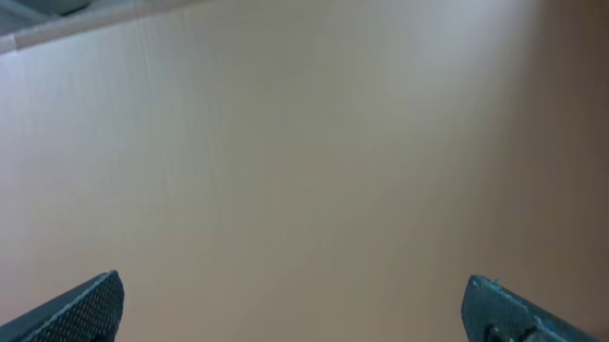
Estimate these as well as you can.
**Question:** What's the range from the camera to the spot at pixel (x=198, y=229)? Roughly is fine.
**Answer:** Around 0.67 m.

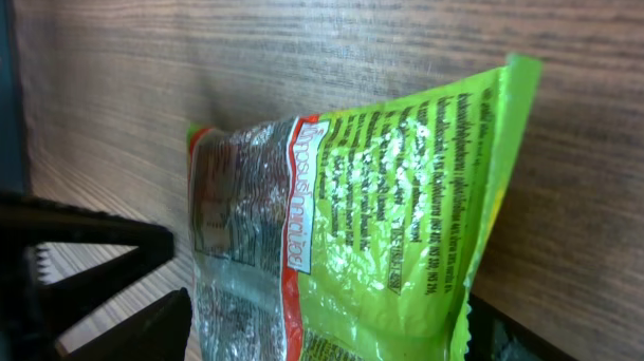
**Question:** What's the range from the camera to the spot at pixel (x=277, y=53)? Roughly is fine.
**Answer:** Around 0.15 m.

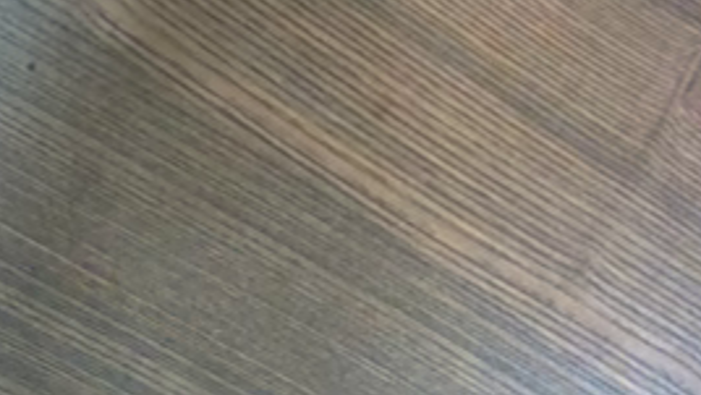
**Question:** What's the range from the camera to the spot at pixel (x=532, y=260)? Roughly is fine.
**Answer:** Around 0.26 m.

